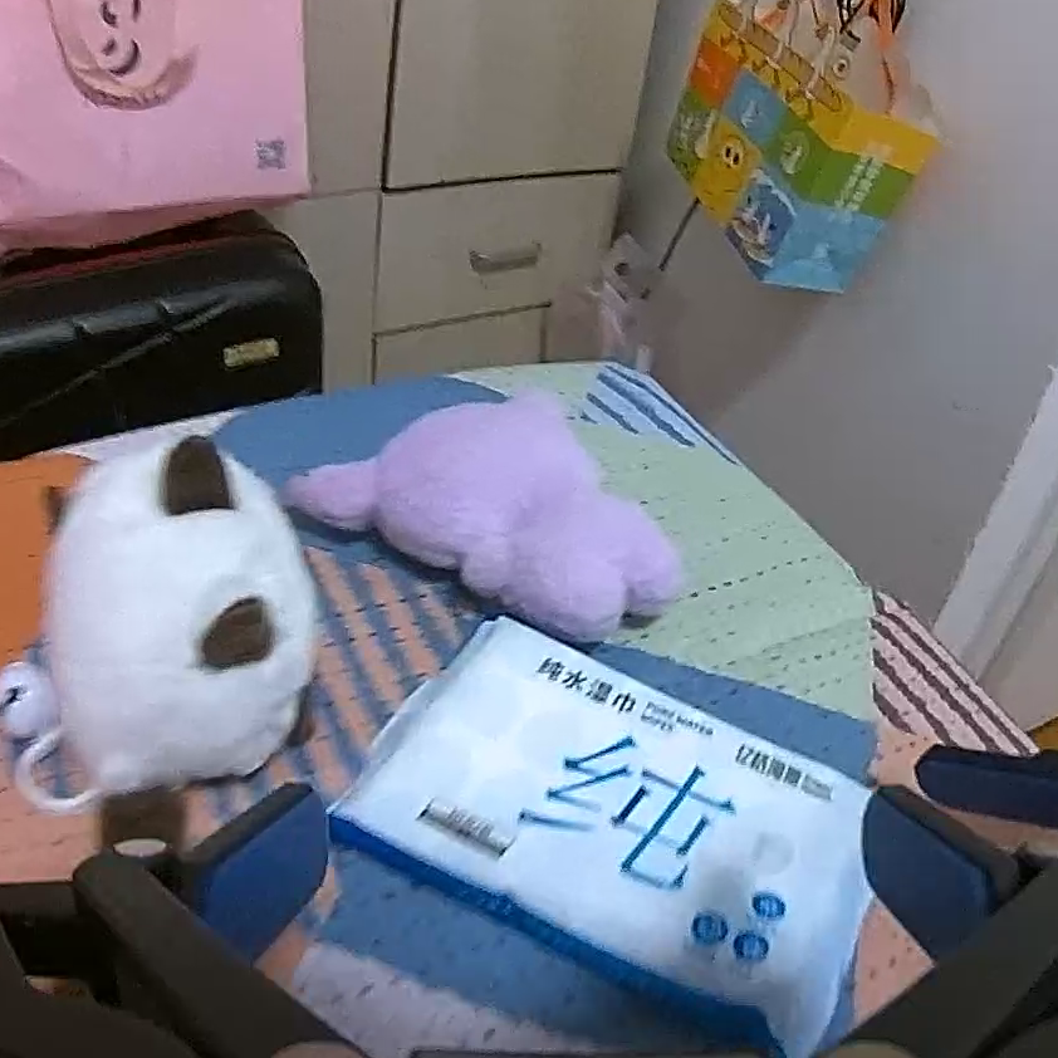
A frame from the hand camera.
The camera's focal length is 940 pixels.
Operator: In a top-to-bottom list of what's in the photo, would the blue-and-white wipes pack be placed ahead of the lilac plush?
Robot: No.
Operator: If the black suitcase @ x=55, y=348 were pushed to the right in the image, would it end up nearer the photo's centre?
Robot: Yes.
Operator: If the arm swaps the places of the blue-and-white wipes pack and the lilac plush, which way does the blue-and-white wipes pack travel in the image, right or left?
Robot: Left.
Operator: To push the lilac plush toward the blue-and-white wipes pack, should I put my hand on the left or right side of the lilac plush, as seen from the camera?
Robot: Left.
